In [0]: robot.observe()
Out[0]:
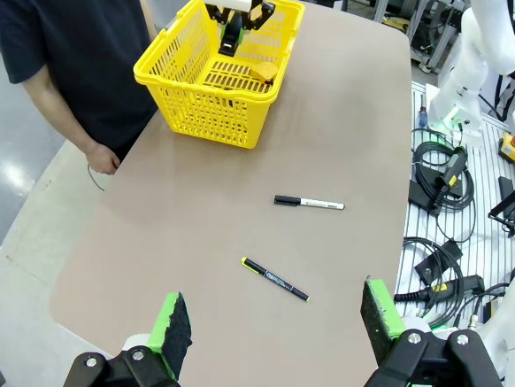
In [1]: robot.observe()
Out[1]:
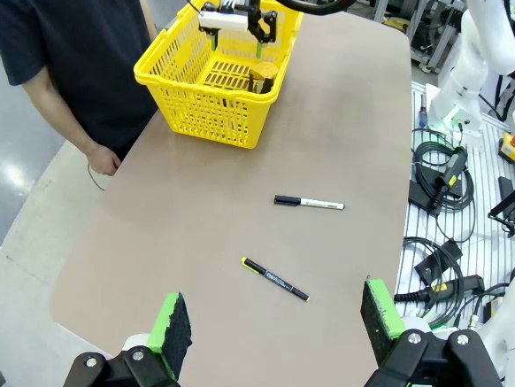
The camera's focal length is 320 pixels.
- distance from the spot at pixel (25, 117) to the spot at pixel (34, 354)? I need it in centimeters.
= 167.3
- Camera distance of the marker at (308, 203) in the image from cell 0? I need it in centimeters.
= 60.9
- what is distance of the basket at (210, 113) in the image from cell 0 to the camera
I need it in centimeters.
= 56.9
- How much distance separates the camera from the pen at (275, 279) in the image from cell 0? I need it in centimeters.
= 53.4
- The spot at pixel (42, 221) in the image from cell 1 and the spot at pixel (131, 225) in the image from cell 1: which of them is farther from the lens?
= spot at pixel (42, 221) in the image from cell 1
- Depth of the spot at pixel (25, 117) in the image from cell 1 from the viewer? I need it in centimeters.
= 189.6
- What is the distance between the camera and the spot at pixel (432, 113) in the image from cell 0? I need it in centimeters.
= 94.1
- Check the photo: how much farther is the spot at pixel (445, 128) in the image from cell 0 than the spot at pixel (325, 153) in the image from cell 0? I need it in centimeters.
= 23.5
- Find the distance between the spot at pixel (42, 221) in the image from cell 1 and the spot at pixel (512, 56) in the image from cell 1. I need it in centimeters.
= 214.0
